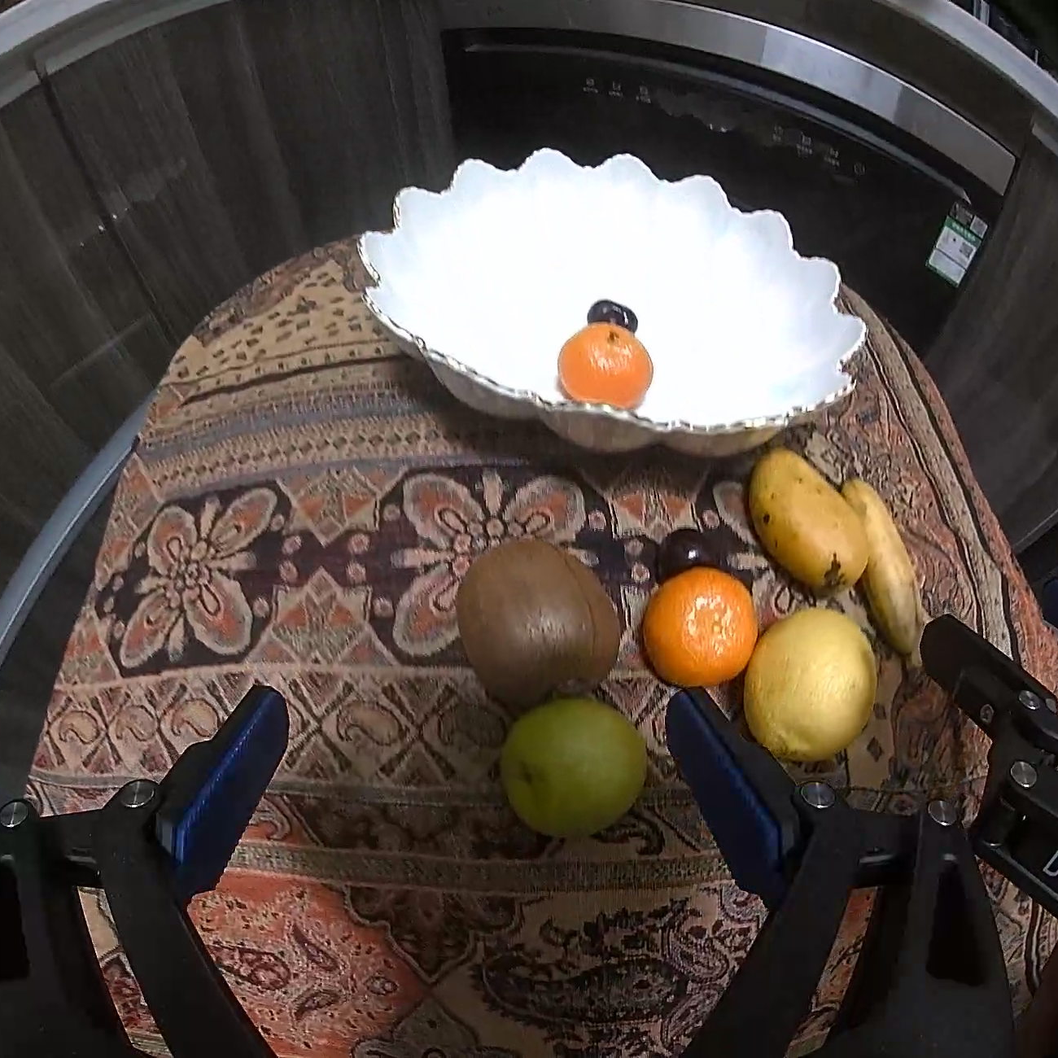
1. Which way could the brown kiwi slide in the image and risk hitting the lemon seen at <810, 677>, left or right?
Right
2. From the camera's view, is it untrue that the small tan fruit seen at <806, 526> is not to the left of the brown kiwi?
No
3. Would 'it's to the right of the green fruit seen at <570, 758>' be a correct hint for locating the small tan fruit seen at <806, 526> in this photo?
Yes
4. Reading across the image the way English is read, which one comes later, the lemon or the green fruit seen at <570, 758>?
The lemon
